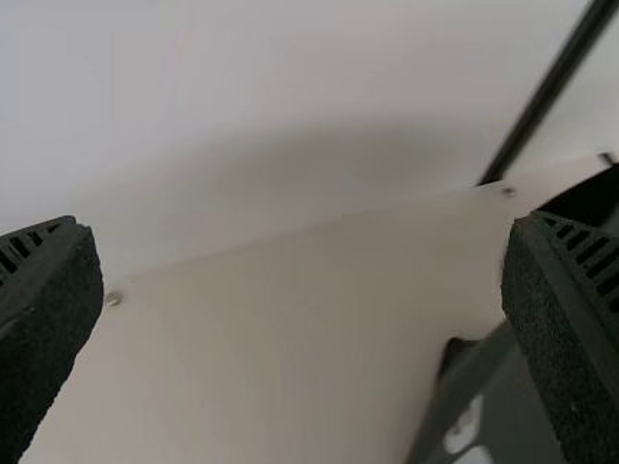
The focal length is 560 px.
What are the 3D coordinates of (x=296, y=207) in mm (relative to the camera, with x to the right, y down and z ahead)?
(-12, -25, 554)

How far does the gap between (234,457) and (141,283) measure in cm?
17.6

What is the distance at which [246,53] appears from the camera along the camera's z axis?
1.229ft

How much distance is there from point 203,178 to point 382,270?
8.34 inches

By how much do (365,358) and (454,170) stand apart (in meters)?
0.22

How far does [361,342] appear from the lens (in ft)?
1.75

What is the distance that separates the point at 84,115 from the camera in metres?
0.37

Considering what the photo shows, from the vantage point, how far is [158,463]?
461mm

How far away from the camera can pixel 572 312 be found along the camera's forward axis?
86 millimetres

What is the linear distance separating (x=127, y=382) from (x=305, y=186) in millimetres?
228

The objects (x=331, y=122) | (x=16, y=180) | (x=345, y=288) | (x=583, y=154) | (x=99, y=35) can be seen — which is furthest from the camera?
(x=583, y=154)

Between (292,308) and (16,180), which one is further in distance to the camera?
(292,308)

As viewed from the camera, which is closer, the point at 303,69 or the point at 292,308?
the point at 303,69

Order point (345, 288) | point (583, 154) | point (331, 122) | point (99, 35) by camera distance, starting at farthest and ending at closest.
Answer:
1. point (583, 154)
2. point (345, 288)
3. point (331, 122)
4. point (99, 35)

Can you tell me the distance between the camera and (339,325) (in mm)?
538

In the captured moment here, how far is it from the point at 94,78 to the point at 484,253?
42.6 centimetres

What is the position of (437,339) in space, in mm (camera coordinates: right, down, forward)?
(123, 103, 543)

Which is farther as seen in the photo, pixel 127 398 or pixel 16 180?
pixel 127 398

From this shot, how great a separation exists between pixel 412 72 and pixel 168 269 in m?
0.29

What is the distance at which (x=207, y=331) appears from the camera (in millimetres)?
520

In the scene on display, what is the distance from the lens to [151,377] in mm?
493

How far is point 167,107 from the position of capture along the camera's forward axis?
1.276 ft

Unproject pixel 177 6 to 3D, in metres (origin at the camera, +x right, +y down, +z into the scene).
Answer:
(-0.079, -0.134, 0.326)
